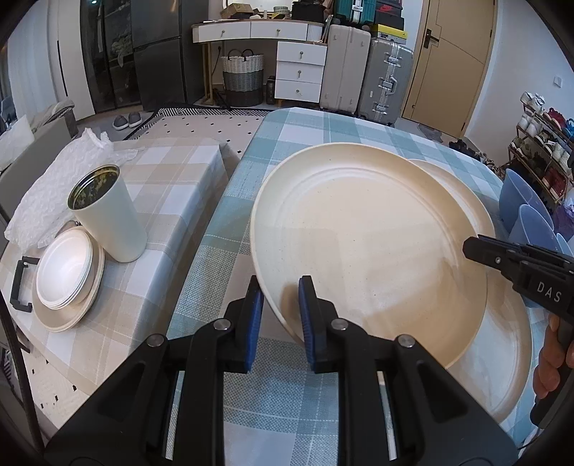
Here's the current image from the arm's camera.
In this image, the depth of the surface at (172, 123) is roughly 172 cm.
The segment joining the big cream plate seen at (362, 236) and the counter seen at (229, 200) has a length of 18 cm.
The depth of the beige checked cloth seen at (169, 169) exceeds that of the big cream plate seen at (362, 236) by 31 cm.
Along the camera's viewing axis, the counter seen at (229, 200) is 30 cm out.
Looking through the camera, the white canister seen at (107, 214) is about 23 cm away.
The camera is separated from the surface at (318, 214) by 19 cm.
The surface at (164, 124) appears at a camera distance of 170 cm.
